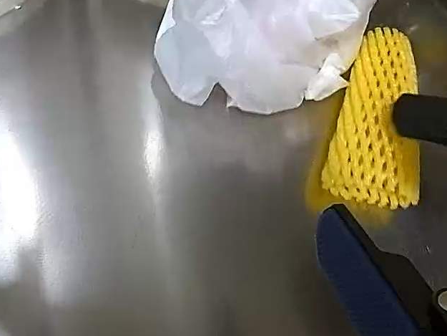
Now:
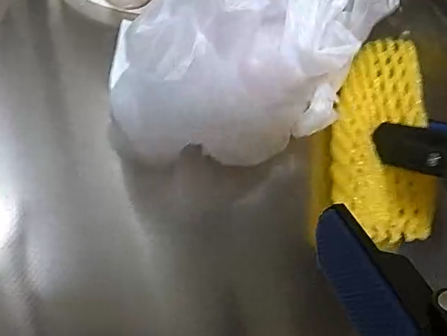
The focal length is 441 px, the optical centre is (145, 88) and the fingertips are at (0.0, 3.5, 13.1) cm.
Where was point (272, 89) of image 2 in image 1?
[288, 44]
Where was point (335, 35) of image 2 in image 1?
[341, 5]
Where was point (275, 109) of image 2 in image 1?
[290, 65]
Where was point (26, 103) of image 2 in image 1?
[62, 77]
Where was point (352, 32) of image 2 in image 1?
[357, 7]
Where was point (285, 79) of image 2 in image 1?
[298, 37]
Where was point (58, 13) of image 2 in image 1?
out of view
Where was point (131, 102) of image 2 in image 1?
[171, 46]
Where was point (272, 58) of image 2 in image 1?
[287, 18]
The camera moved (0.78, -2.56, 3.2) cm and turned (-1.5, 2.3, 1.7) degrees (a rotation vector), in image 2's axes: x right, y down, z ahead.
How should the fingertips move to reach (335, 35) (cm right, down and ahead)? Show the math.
Same point in image 1: (341, 5)
Lens distortion: too large to triangulate
Depth: about 13.7 cm
Right of the camera: about 6.3 cm
Down from the camera: about -1.8 cm
From the fingertips = (right, down, depth) - fingertips = (6.3, -1.8, 13.7) - (0.0, 3.5, 13.1) = (6.3, -5.3, 0.6) cm
Is that point where the fingertips would close? no
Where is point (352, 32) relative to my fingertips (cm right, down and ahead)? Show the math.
Same point in image 1: (357, 7)
Lens distortion: too large to triangulate
Depth: about 13.6 cm
Right of the camera: about 7.0 cm
Down from the camera: about -1.9 cm
From the fingertips = (right, down, depth) - fingertips = (7.0, -1.9, 13.6) - (0.0, 3.5, 13.1) = (7.0, -5.4, 0.5) cm
Is that point where the fingertips would close? no
